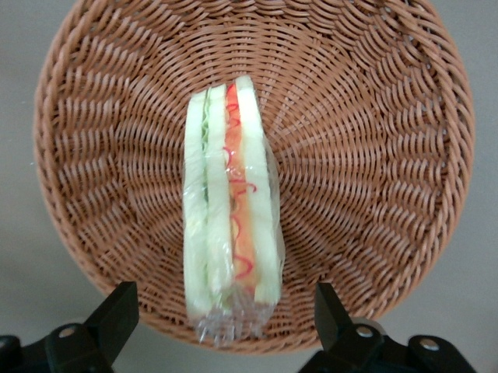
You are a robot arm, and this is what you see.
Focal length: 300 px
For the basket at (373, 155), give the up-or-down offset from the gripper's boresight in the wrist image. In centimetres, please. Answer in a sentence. That's 6.7cm up, gripper frame.
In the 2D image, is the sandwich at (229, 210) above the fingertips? Yes.
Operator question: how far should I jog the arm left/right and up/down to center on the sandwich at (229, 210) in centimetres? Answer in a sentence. 0.1cm to the right and 4.2cm up should do it.
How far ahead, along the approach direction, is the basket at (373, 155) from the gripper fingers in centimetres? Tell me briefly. Approximately 8.0cm.
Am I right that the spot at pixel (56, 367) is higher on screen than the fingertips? No.
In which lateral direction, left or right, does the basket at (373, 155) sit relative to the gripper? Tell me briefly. Should be right.
